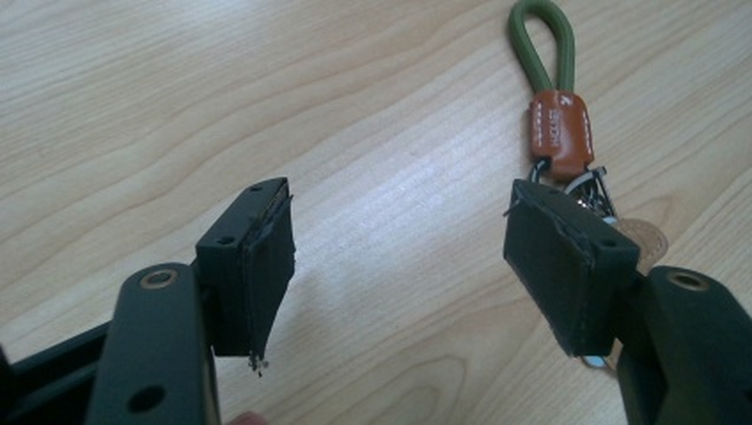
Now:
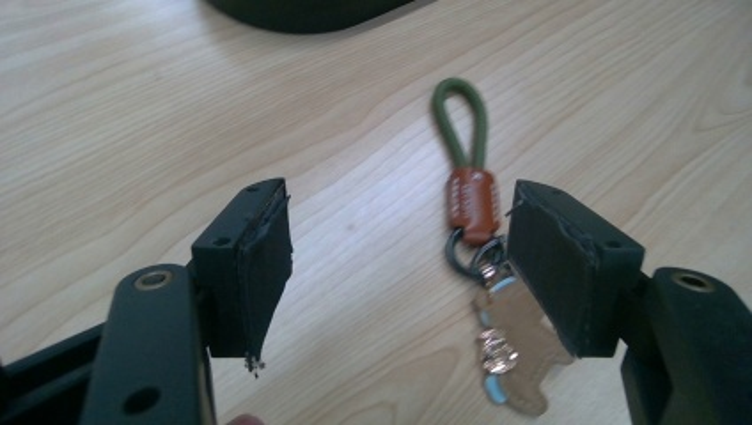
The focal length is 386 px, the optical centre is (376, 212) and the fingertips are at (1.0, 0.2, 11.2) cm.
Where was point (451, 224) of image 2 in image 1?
[533, 154]
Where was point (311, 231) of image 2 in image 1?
[365, 155]
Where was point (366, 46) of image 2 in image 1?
out of view
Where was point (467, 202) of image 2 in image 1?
[554, 129]
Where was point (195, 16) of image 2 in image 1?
out of view
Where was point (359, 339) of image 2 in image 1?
[423, 278]
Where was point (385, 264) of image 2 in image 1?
[455, 196]
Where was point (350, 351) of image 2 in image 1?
[412, 291]
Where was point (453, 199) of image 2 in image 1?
[536, 126]
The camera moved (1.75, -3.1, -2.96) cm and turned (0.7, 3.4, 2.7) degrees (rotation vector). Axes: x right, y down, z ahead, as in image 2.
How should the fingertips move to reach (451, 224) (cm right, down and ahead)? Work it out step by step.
Match in image 1: (533, 154)
Lens distortion: small
Without the rotation = (533, 154) rotated by (-0.7, -3.4, -2.7) degrees = (504, 153)
Parallax in y = 153 - 224 = -71 px
Pixels from centre = 153 - 212 = -59 px
Depth = (focal length * move down - pixels from centre * move ahead) / parallax = (386 * (-3.1) - (-59) * (-2.96)) / (-71) = (-1196.6 - 174.64) / (-71) = -1371.24 / (-71) = 19.3 cm
Right of the camera = (x - centre x) * depth / focal length = (451 - 376) * 19.3 / 386 = 3.8 cm
Down from the camera = (y - centre y) * depth / focal length = (224 - 212) * 19.3 / 386 = 0.6 cm
From the fingertips = (right, down, depth) - fingertips = (3.8, 0.6, 19.3) - (1.0, 0.2, 11.2) = (2.8, 0.4, 8.1) cm
Is that point where the fingertips would close? no
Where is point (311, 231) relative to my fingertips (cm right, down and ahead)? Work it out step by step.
Match in image 1: (365, 155)
Lens distortion: small
Without the rotation = (365, 155) rotated by (-0.7, -3.4, -2.7) degrees = (339, 161)
Parallax in y = 161 - 231 = -70 px
Pixels from centre = 161 - 212 = -51 px
Depth = (focal length * move down - pixels from centre * move ahead) / parallax = (386 * (-3.1) - (-51) * (-2.96)) / (-70) = (-1196.6 - 150.96) / (-70) = -1347.56 / (-70) = 19.3 cm
Right of the camera = (x - centre x) * depth / focal length = (311 - 376) * 19.3 / 386 = -3.2 cm
Down from the camera = (y - centre y) * depth / focal length = (231 - 212) * 19.3 / 386 = 0.9 cm
From the fingertips = (right, down, depth) - fingertips = (-3.2, 0.9, 19.3) - (1.0, 0.2, 11.2) = (-4.2, 0.7, 8.1) cm
Is that point where the fingertips would close? no
